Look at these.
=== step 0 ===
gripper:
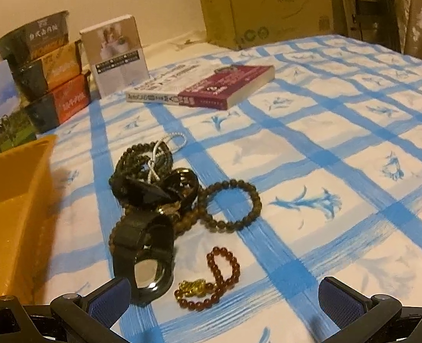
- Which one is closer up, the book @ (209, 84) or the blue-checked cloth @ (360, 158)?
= blue-checked cloth
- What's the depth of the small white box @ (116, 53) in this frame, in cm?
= 65.7
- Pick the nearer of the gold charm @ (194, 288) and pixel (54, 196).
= gold charm @ (194, 288)
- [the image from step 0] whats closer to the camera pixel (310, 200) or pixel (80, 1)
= pixel (310, 200)
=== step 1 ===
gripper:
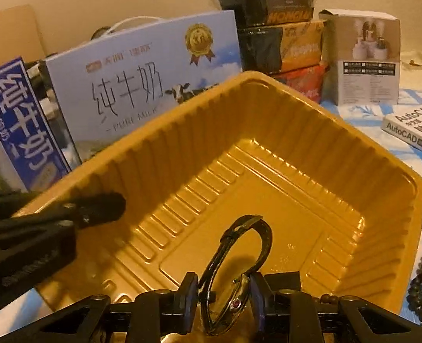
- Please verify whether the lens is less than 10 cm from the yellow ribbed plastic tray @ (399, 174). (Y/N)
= N
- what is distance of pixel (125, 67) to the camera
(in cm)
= 33.3
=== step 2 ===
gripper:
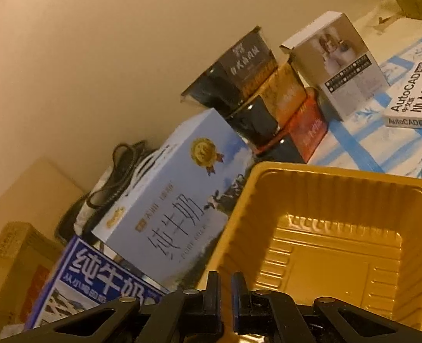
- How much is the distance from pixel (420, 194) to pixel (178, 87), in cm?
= 106.9
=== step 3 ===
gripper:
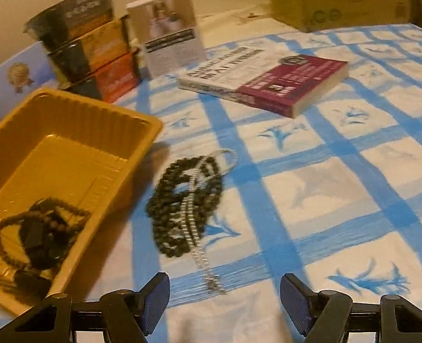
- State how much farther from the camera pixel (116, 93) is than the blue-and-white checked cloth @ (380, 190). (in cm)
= 36.1
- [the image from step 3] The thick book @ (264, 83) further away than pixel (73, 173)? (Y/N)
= Y
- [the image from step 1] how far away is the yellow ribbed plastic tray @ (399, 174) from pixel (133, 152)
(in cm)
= 23.8
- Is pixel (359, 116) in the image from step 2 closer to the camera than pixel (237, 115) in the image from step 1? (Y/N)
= N
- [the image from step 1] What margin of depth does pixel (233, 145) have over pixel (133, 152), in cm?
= 10.4
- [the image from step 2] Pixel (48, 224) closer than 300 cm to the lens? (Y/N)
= Y
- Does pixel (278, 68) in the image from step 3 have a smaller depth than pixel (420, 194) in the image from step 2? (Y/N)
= N
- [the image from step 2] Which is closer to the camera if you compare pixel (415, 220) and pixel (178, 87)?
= pixel (415, 220)
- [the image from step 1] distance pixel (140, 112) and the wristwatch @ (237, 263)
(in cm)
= 24.1
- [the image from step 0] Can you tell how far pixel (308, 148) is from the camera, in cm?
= 33.8
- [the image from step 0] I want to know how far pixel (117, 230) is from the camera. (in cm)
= 20.6
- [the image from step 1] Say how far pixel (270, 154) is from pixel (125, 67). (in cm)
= 20.5
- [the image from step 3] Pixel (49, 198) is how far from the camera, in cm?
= 31.9
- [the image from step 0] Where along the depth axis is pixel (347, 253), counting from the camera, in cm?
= 20.4
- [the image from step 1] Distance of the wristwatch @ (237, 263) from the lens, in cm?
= 21.7
